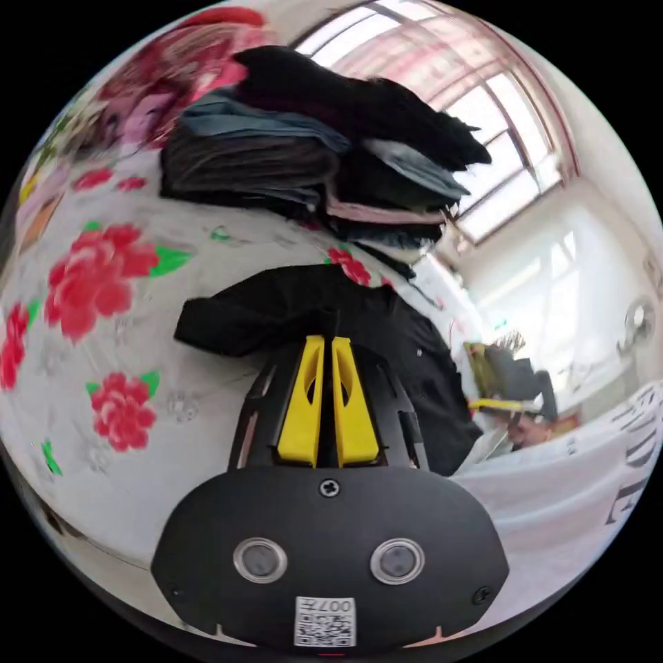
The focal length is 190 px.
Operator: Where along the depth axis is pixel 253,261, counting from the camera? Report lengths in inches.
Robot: 14.6 inches
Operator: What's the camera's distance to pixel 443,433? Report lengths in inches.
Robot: 16.6 inches
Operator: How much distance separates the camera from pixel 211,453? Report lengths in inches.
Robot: 7.1 inches
